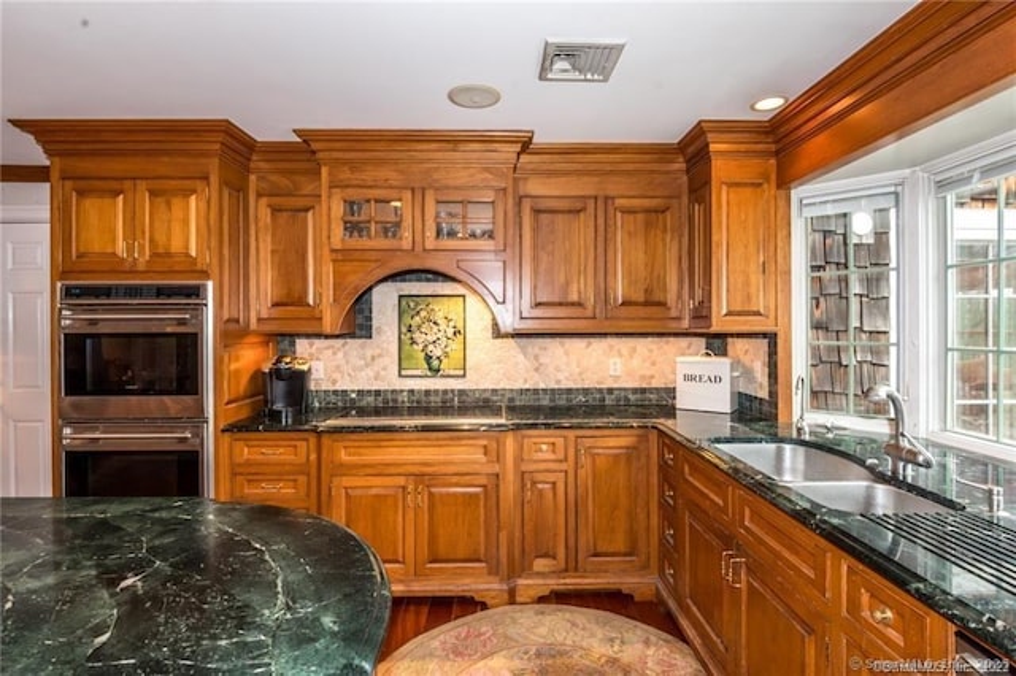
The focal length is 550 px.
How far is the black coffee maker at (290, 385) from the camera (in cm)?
310.7
